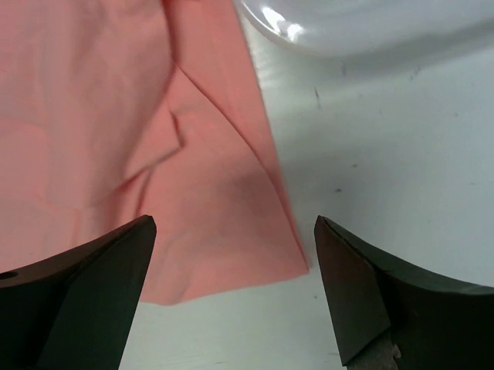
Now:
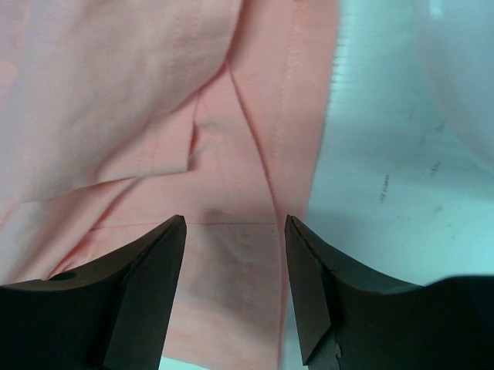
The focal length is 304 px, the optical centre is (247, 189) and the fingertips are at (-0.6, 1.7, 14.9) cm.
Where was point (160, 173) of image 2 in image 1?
[163, 157]
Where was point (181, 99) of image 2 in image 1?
[154, 99]
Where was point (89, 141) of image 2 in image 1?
[109, 150]
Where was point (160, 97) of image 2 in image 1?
[141, 102]
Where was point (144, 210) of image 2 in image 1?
[165, 190]
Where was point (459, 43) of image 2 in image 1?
out of view
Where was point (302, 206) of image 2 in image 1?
[270, 140]
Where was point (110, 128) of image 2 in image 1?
[119, 135]
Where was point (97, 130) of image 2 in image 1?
[111, 140]
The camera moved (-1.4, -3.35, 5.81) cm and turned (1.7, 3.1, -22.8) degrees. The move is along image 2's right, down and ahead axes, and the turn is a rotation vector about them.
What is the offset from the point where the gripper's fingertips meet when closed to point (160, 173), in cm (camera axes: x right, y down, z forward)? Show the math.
Match in image 1: (163, 157)
Lens distortion: small
Corrected for the turn = (163, 157) rotated by (-1.7, -3.1, 22.8) degrees = (163, 132)
Parallax in y = 132 − 173 = -41 px
Pixels from centre = 132 − 189 = -57 px
Depth = (focal length × move down − pixels from centre × move ahead) / parallax = (304 × (-3.35) − (-57) × 5.81) / (-41) = (-1018.4 − (-331.17)) / (-41) = -687.23 / (-41) = 16.8 cm
Right of the camera = (x − centre x) × depth / focal length = (160 − 247) × 16.8 / 304 = -4.8 cm
Down from the camera = (y − centre y) × depth / focal length = (173 − 189) × 16.8 / 304 = -0.9 cm
From the fingertips = (right, down, depth) − fingertips = (-4.8, -0.9, 16.8) − (-0.6, 1.7, 14.9) = (-4.2, -2.6, 1.9) cm
Between the fingers? no
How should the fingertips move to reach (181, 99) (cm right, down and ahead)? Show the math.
Match in image 1: (154, 99)
Lens distortion: small
Corrected for the turn = (154, 99) rotated by (-1.7, -3.1, 22.8) degrees = (178, 75)
Parallax in y = 75 − 99 = -24 px
Pixels from centre = 75 − 189 = -114 px
Depth = (focal length × move down − pixels from centre × move ahead) / parallax = (304 × (-3.35) − (-114) × 5.81) / (-24) = (-1018.4 − (-662.34)) / (-24) = -356.06 / (-24) = 14.8 cm
Right of the camera = (x − centre x) × depth / focal length = (181 − 247) × 14.8 / 304 = -3.2 cm
Down from the camera = (y − centre y) × depth / focal length = (99 − 189) × 14.8 / 304 = -4.4 cm
From the fingertips = (right, down, depth) − fingertips = (-3.2, -4.4, 14.8) − (-0.6, 1.7, 14.9) = (-2.6, -6.1, -0.1) cm
Between the fingers? no
